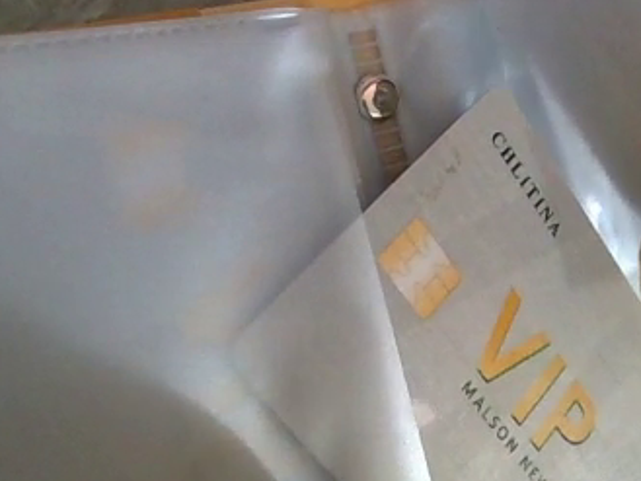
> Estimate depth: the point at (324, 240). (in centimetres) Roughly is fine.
The depth is 9 centimetres.
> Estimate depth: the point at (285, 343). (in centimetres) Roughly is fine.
The depth is 9 centimetres.
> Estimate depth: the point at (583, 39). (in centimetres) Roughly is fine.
The depth is 12 centimetres.
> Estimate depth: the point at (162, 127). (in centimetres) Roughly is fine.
The depth is 9 centimetres.
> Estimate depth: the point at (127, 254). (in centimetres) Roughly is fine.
The depth is 8 centimetres.
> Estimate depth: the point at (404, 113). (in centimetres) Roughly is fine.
The depth is 11 centimetres.
